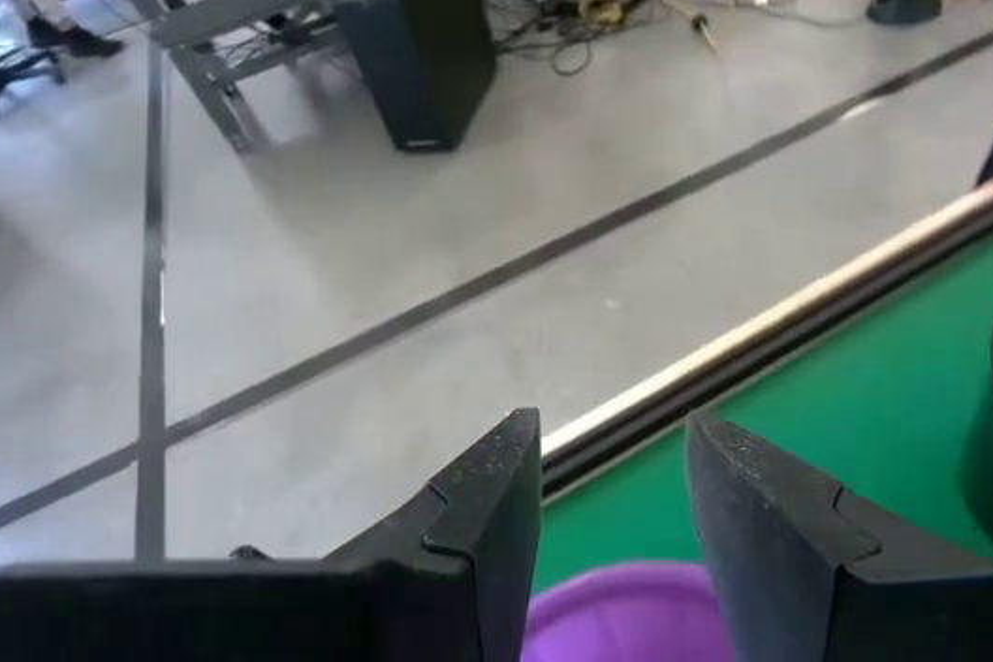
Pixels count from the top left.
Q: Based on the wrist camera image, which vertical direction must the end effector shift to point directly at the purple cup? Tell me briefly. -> I'd say down.
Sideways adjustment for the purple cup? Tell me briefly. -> Around 17 mm to the right.
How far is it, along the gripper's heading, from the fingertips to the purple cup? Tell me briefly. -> 99 mm forward.
